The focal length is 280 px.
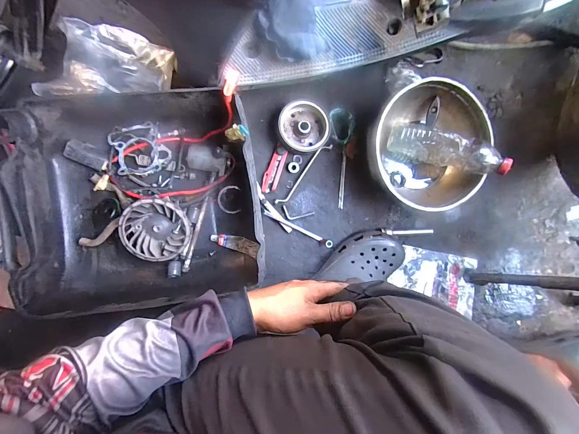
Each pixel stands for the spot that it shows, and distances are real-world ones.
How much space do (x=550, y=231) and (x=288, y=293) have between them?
0.695 metres

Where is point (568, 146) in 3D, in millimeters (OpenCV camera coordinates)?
(616, -155, 610)

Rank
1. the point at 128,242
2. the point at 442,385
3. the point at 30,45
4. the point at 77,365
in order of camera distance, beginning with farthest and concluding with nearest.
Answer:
the point at 128,242, the point at 30,45, the point at 77,365, the point at 442,385

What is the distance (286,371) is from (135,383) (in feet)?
0.500

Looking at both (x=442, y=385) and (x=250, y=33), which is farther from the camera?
(x=250, y=33)

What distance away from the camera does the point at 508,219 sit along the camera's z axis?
0.652 meters

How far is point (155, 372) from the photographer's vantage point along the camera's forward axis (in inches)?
10.93

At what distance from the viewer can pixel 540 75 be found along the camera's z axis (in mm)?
682

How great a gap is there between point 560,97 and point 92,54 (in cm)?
102.4

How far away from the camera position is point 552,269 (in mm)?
648

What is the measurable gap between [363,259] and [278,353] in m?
0.359

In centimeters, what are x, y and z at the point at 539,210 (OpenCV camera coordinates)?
(59.3, -1.5, 65.5)

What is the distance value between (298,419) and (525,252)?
71.3 centimetres

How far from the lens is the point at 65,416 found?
0.237 metres

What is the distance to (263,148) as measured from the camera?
0.632 metres

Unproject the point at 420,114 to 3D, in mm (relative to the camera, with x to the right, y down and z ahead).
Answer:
(301, -237, 637)

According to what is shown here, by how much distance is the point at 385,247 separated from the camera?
588 millimetres

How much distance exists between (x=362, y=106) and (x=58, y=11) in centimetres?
63.4

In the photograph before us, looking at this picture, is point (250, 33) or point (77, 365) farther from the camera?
point (250, 33)

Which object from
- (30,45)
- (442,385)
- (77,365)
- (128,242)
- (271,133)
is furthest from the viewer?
(271,133)

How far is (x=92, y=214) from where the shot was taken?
57.6 centimetres

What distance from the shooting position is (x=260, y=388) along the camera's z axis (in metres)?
0.241
